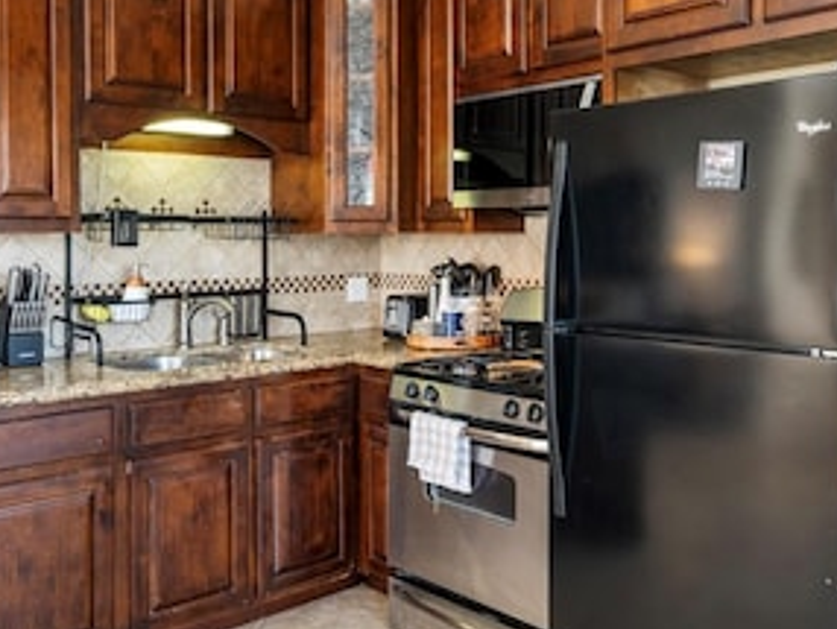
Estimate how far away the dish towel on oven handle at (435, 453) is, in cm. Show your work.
Endpoints: (434, 413), (434, 490)
True size ~ 23.6 cm
Size in pixels = 490 - 413 = 77 px
Focal length ~ 880 px
Distance = focal length * true size / size in pixels = 880 * 23.6 / 77 = 269.7 cm
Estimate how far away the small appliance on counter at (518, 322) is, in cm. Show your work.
Endpoints: (521, 286), (521, 352)
True size ~ 24.8 cm
Size in pixels = 352 - 286 = 66 px
Distance = focal length * true size / size in pixels = 880 * 24.8 / 66 = 330.7 cm
